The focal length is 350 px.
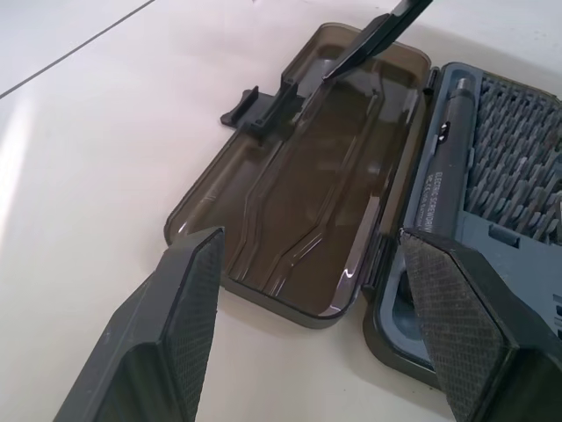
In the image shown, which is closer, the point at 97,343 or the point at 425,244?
the point at 97,343

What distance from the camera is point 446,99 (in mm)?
205

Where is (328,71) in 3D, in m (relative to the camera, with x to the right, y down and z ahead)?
(0.031, -0.092, 0.225)

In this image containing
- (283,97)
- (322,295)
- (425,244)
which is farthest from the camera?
(283,97)

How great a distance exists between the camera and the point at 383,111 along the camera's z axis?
0.22 meters

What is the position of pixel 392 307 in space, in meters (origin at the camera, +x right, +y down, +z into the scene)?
(0.041, 0.035, 0.126)

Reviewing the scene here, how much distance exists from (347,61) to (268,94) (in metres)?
0.05

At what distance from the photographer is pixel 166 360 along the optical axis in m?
0.06

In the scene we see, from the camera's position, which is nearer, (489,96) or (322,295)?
(322,295)

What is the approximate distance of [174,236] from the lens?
0.15 metres

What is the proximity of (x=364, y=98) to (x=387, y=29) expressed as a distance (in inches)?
1.61

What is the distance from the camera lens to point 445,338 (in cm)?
7.5

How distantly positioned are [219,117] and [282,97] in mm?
43

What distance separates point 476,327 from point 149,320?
0.198 ft

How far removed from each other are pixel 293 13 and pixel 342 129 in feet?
0.51

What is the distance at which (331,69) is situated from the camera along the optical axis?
0.737 feet

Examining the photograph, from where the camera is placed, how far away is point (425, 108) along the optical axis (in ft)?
0.69

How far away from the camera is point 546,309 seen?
136 mm

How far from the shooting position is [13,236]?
15.5 cm

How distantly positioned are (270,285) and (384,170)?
93 millimetres

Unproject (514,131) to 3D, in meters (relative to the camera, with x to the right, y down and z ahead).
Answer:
(0.130, -0.045, 0.191)

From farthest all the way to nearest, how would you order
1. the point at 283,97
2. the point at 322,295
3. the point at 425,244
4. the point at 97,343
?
the point at 283,97
the point at 322,295
the point at 425,244
the point at 97,343
